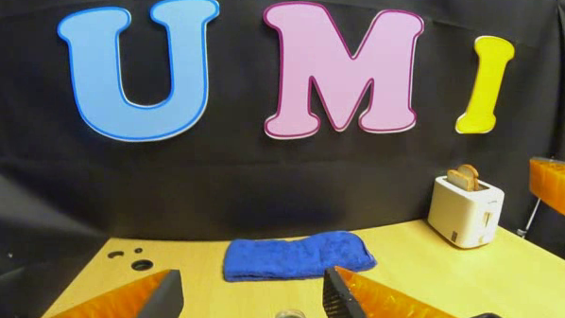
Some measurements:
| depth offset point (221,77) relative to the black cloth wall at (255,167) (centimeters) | -9.7 |
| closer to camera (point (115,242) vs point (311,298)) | point (311,298) |
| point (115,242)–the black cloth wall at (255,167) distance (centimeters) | 47.1 |
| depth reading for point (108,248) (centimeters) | 68.0 |
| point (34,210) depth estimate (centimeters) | 55.9 |
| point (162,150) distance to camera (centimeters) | 58.5 |
